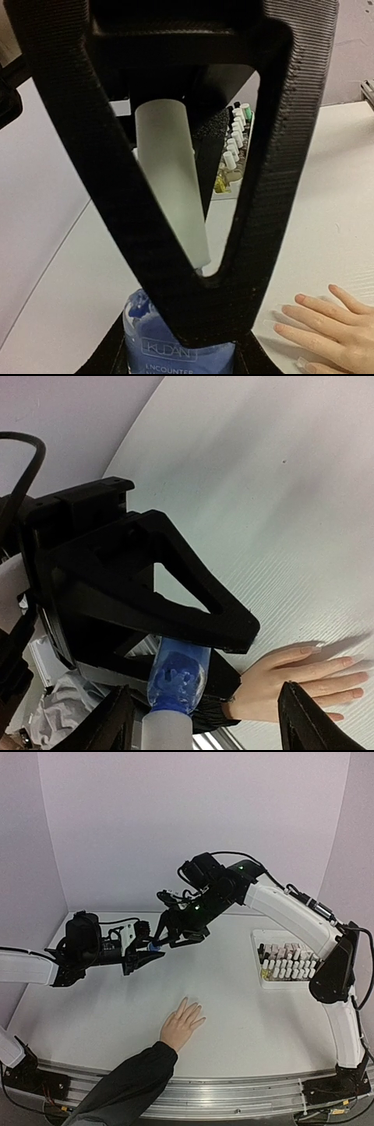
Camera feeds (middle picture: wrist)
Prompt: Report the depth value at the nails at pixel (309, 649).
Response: 27.5 centimetres.

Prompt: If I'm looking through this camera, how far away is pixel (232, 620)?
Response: 9.6 centimetres.

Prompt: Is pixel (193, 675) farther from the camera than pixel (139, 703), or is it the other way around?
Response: Pixel (139, 703).

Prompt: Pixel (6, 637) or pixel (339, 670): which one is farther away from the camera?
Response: Pixel (339, 670).

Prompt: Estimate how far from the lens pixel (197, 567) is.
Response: 11.7 centimetres.

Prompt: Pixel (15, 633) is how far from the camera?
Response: 9.3 centimetres.

